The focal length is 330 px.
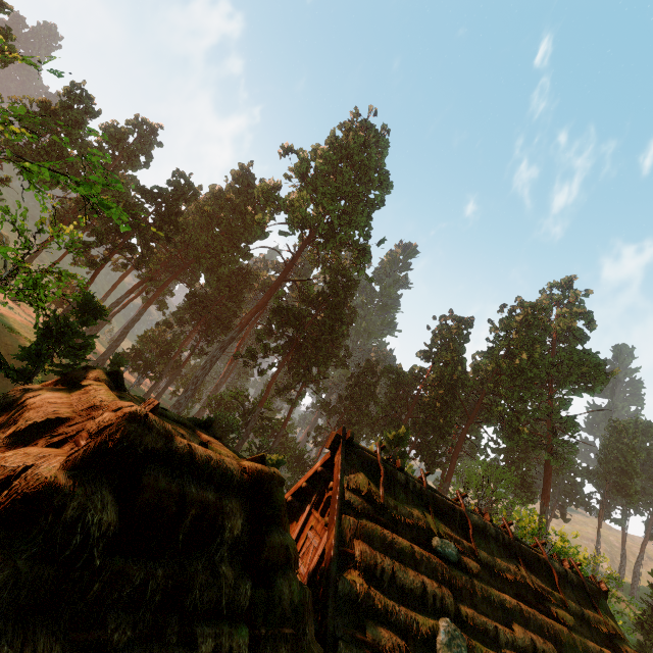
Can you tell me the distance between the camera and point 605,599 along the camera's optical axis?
12.7 meters

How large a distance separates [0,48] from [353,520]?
4720cm

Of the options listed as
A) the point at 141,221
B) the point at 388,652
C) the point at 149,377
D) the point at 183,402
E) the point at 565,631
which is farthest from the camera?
the point at 149,377

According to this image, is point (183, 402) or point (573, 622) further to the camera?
point (183, 402)

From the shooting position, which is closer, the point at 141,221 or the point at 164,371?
the point at 141,221

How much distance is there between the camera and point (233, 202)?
48.7 metres

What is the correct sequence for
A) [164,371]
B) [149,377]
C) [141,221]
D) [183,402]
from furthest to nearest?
[164,371] > [149,377] > [183,402] > [141,221]

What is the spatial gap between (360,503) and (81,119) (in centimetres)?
4874

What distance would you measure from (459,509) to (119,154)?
55.2m

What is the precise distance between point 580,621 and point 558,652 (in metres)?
2.45

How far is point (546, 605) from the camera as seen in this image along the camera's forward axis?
33.8 feet

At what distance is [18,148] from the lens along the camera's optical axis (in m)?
33.3

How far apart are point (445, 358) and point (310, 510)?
42.2 meters

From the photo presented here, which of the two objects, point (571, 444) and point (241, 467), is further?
point (571, 444)

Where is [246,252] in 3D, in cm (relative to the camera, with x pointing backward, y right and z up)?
(-4838, -1187, 1096)

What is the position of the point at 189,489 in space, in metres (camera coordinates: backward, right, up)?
(-4.27, -1.79, -2.13)

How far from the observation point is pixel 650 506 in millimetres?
64625

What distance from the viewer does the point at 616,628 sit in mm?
11367

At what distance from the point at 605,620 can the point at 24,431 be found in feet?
58.2

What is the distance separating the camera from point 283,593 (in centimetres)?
492

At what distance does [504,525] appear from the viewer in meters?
12.3

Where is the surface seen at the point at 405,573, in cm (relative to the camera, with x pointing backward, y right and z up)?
(-810, 196, -614)

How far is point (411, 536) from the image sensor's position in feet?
30.8
